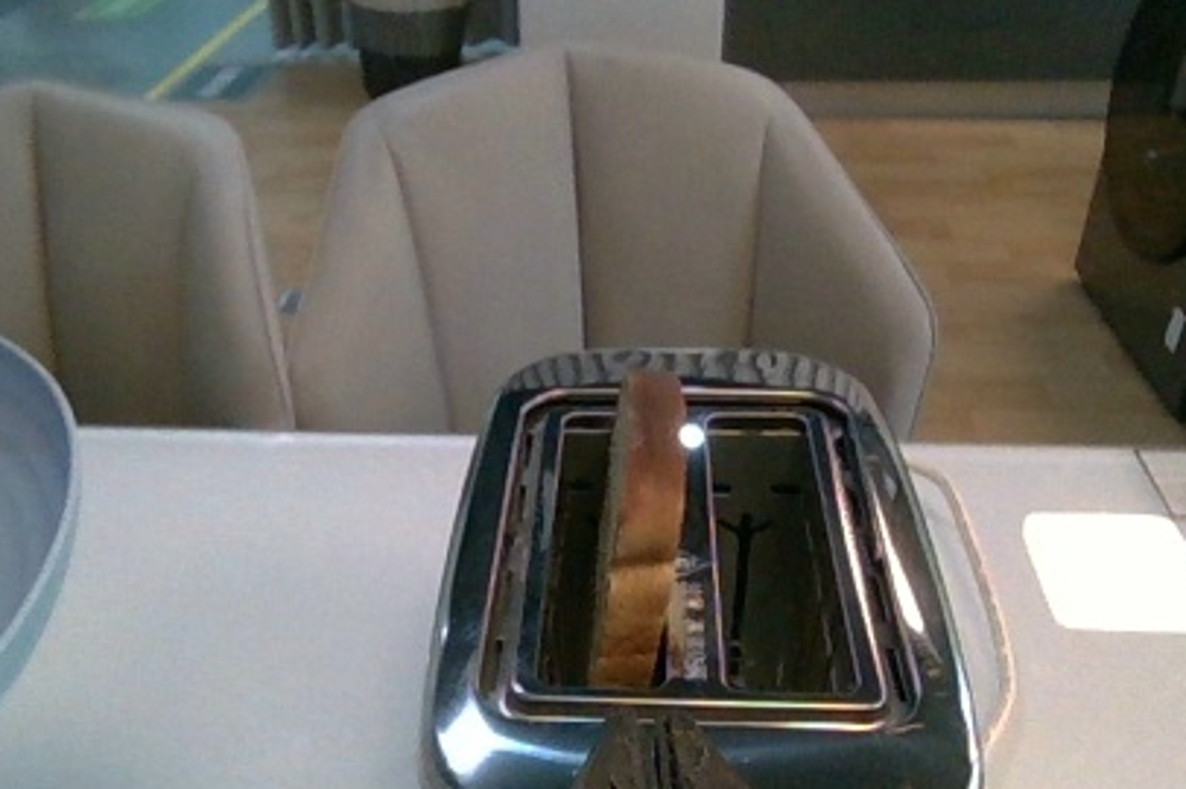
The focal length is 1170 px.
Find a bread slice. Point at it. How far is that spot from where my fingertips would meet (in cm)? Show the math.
Where the fingertips would meet: pixel (644, 750), depth ≈ 10.0 cm
Bread slice: pixel (641, 533), depth ≈ 33.6 cm
Ahead = object depth - fingertip depth = 33.6 - 10.0 = 23.6 cm
Right of the fingertips ≈ 1.8 cm
Down from the fingertips ≈ -1.0 cm
Total distance = sqrt(ahead^2 + right^2 + down^2) = sqrt(23.6^2 + 1.8^2 + (-1.0)^2) = 23.7 cm
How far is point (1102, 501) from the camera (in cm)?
70.9
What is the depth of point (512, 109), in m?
0.904
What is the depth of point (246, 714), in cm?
57.5
